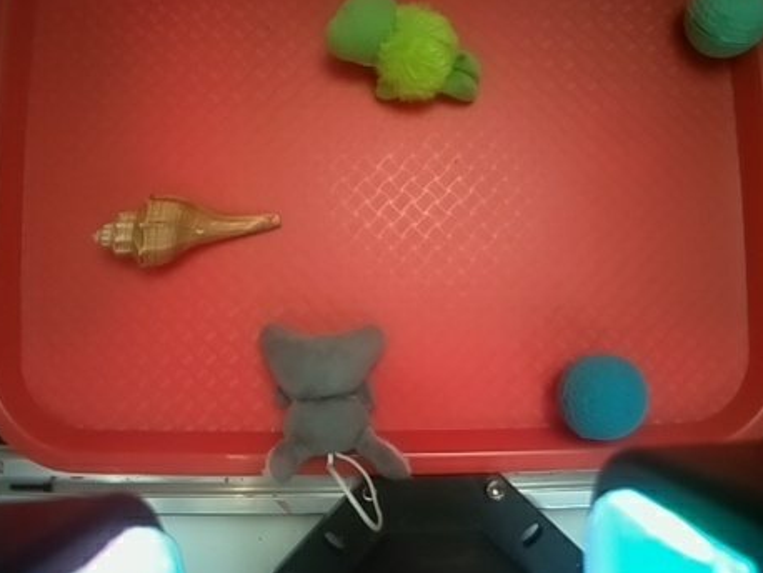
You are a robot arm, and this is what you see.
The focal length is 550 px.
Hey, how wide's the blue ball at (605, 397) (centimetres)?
About 3.9 cm, judging by the image.
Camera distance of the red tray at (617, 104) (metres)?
Close to 0.265 m.
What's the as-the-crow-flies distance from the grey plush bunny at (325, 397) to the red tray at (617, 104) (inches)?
~7.8 in
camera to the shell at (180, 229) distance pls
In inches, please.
Looks like 9.8 in.
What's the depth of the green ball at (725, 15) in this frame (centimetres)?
Maybe 23.3 cm.
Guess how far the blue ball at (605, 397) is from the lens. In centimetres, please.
I'd say 23.7 cm.
